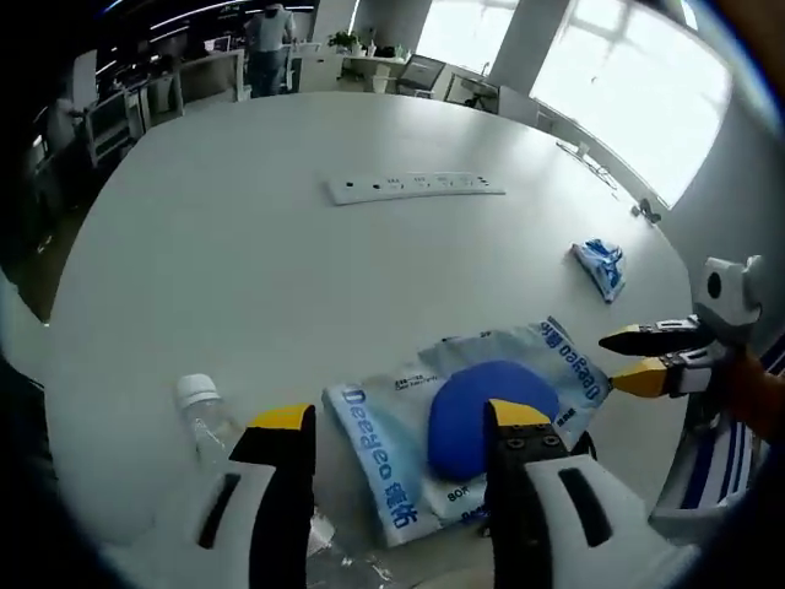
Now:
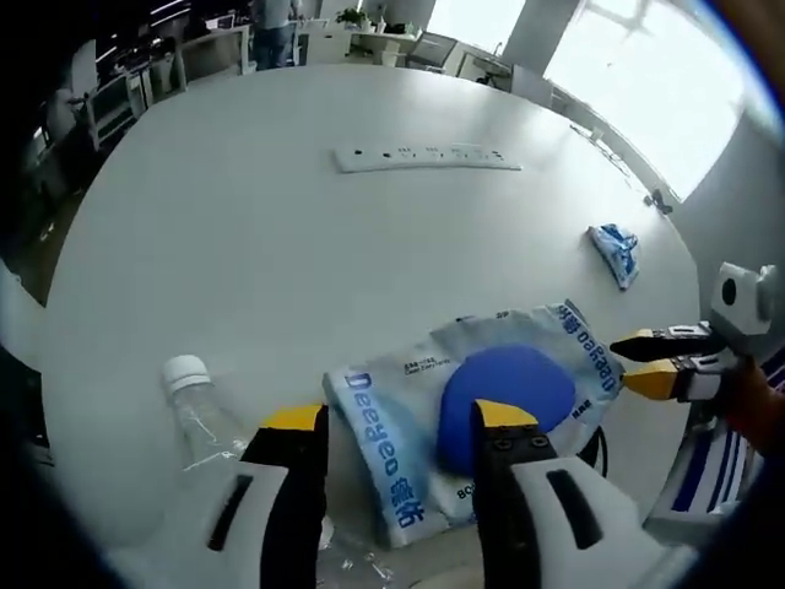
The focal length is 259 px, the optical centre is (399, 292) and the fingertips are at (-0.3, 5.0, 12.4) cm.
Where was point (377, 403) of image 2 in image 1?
[370, 415]
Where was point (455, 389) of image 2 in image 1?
[443, 403]
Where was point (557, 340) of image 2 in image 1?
[539, 355]
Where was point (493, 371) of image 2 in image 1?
[478, 385]
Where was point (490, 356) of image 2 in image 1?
[474, 372]
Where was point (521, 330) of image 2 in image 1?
[504, 347]
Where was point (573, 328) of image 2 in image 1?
[555, 342]
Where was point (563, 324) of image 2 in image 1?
[546, 339]
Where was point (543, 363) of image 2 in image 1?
[526, 377]
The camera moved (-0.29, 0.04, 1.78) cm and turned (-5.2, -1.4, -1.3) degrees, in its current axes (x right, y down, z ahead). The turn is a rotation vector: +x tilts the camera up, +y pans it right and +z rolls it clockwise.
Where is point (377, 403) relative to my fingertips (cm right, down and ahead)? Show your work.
Match in image 1: (370, 415)
Lens distortion: too large to triangulate
Estimated depth ≈ 12.7 cm
Right of the camera ≈ -1.2 cm
Down from the camera ≈ 5.8 cm
Offset = (right, down, depth) - fingertips = (-1.2, 5.8, 12.7) - (-0.3, 5.0, 12.4) = (-0.9, 0.8, 0.3) cm
If I closed now, would that point be between the fingertips? yes
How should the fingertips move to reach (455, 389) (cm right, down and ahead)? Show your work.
Match in image 1: (443, 403)
Lens distortion: too large to triangulate
Estimated depth ≈ 14.2 cm
Right of the camera ≈ 3.3 cm
Down from the camera ≈ 5.7 cm
Offset = (right, down, depth) - fingertips = (3.3, 5.7, 14.2) - (-0.3, 5.0, 12.4) = (3.6, 0.7, 1.8) cm
If I closed now, would that point be between the fingertips? no
